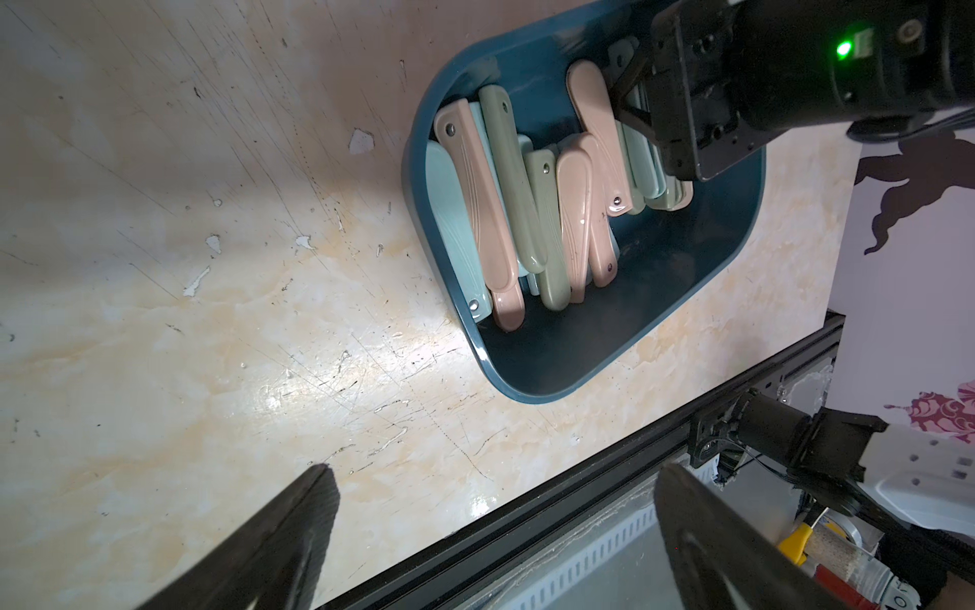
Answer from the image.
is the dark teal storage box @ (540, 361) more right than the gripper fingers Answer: yes
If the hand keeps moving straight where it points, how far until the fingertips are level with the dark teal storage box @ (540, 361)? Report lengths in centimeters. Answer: Around 10.2 centimeters forward.
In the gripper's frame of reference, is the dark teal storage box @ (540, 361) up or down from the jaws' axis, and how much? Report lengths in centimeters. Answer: Go 3.5 centimeters down.
